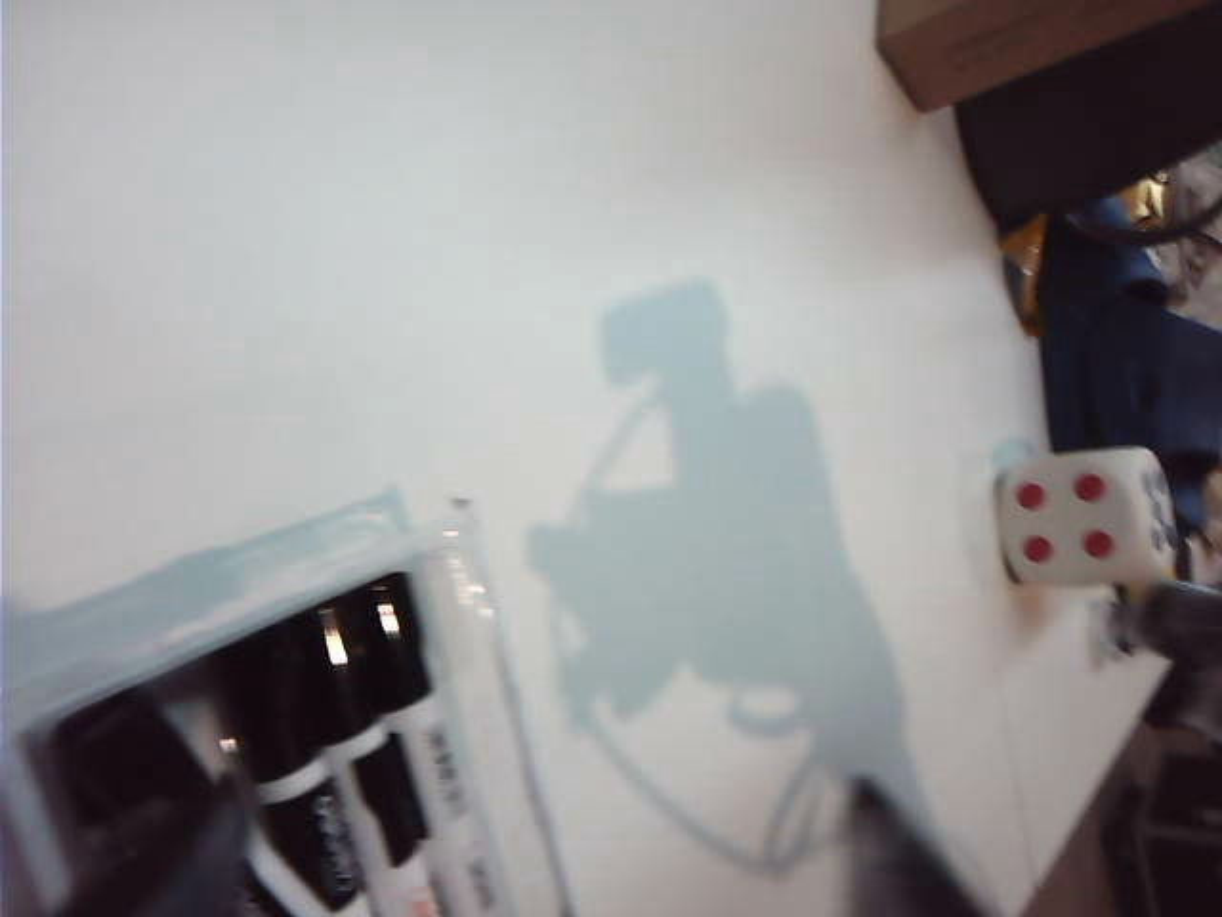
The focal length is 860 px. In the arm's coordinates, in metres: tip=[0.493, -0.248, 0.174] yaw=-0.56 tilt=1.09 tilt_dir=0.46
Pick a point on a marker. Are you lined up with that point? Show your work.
Marker: at (367, 759)
Where the gripper would land, going straight down: (181, 785)
Gap right in the picture ≈ 0.041 m
Gap up in the picture ≈ 0.006 m
Picture right, in the arm's axes = (cos(yaw), sin(yaw)) = (cos(-0.56), sin(-0.56)) = (0.847, -0.531)
Picture up, in the arm's axes = (-sin(yaw), cos(yaw)) = (0.531, 0.847)
Move = gap right · picture right + gap up · picture up = 0.041 · (0.847, -0.531) + 0.006 · (0.531, 0.847) = (0.038, -0.017) m
Target = tip + move = (0.493, -0.248) + (0.038, -0.017) = (0.531, -0.265) m
Length of the move = √(0.038² + (-0.017)²) = 0.042 m
Lined up (within 0.02 m)? 0.042 ≥ 0.02, so no
